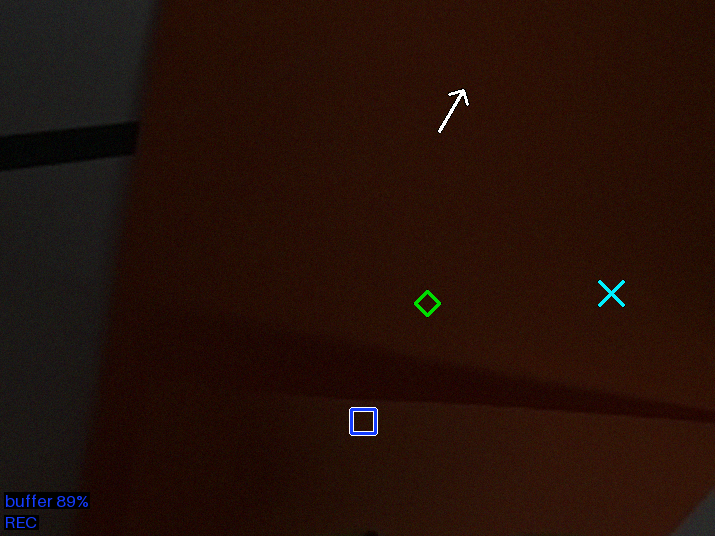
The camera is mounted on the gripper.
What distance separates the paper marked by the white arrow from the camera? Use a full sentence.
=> From where the picture was taken, the paper marked by the white arrow is about 15.1 cm away.
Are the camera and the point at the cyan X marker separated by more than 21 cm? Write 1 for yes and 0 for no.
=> 0
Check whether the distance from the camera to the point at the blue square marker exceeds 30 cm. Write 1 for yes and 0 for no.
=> 0
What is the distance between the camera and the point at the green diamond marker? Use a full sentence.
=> Relative to the camera, the point at the green diamond marker sits at a depth of 14.7 cm.
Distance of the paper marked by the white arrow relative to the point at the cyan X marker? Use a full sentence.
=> In the real scene, the point at the cyan X marker and the paper marked by the white arrow are separated by 4.1 cm, point to point.
